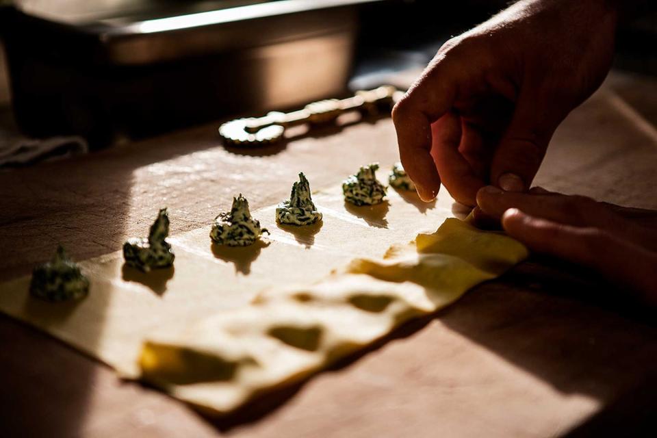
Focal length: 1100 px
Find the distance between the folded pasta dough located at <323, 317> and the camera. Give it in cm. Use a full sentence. The folded pasta dough located at <323, 317> appears at a camera distance of 57.3 cm.
